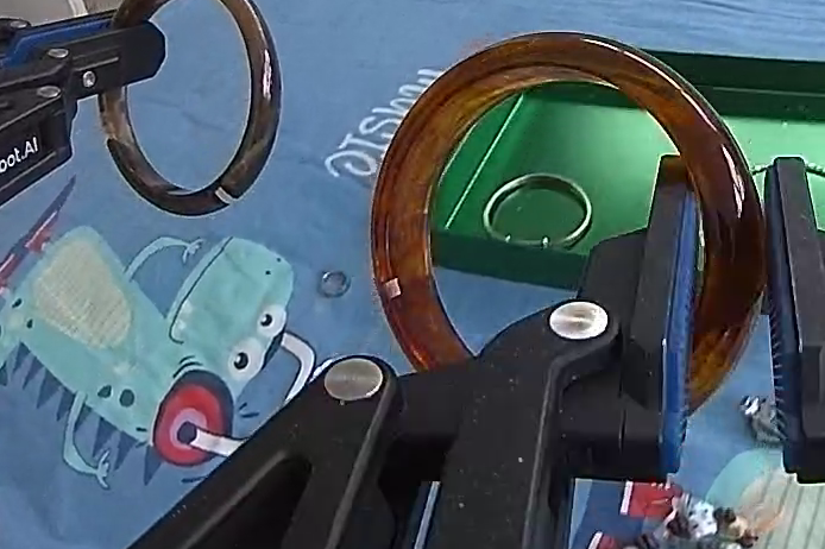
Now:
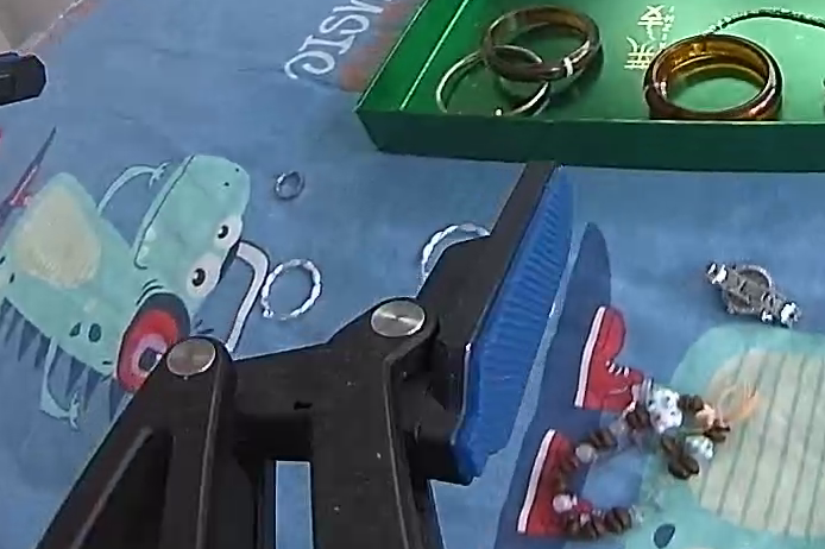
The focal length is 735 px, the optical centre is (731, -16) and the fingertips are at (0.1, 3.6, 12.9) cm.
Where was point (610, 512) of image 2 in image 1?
out of view
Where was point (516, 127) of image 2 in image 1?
[559, 258]
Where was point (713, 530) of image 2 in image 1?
out of view
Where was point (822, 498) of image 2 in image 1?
out of view
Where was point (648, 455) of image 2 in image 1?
out of view
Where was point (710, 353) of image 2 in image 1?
[741, 473]
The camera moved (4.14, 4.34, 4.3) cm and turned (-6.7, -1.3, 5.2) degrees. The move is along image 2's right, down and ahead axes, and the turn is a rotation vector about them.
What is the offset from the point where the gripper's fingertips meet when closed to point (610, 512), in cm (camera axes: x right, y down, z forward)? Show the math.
Same point in image 1: out of view, so can't triangulate
Depth by eye ≈ 22.5 cm
Right of the camera ≈ -4.6 cm
Down from the camera ≈ 20.2 cm
Offset = (right, down, depth) - fingertips = (-4.6, 20.2, 22.5) - (0.1, 3.6, 12.9) = (-4.7, 16.6, 9.6) cm
If I closed now, would that point be between the fingertips? no
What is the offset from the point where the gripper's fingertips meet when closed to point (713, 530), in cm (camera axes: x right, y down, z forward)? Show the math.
Same point in image 1: out of view, so can't triangulate
Depth by eye ≈ 21.9 cm
Right of the camera ≈ -0.6 cm
Down from the camera ≈ 20.4 cm
Offset = (right, down, depth) - fingertips = (-0.6, 20.4, 21.9) - (0.1, 3.6, 12.9) = (-0.7, 16.8, 9.0) cm
If I closed now, would that point be between the fingertips? no
